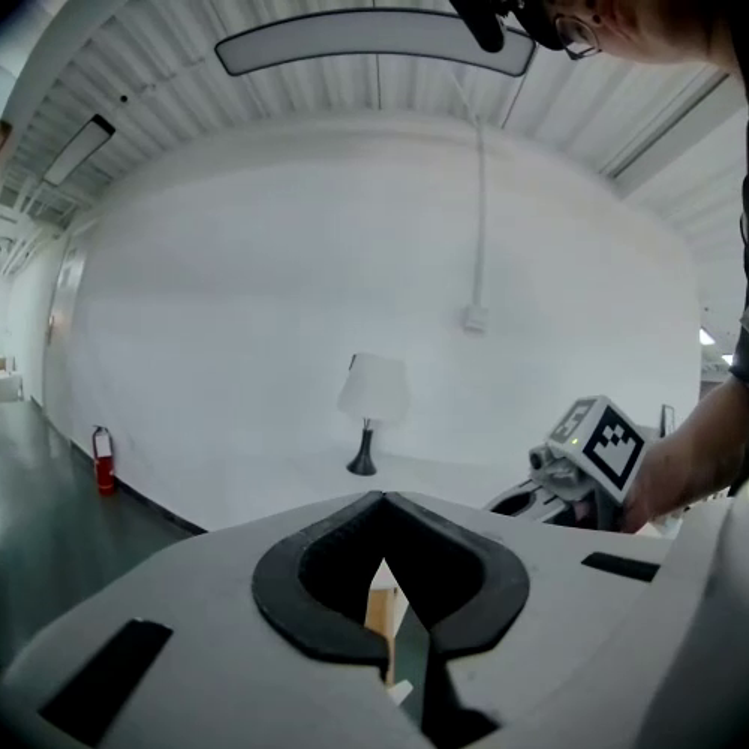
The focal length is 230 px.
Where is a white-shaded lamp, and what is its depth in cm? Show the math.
Location: (373, 397)
Edge pixels: (339, 403), (391, 422)
Size in the image = √((391 - 339)² + (422 - 403)²) = 55 px
Physical size ≈ 15.2 cm
Distance = focal length · physical size / size in the image = 230 · 15.2 / 55 = 63.6 cm
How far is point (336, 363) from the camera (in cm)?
87.4
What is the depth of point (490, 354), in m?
0.843
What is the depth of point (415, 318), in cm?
85.4
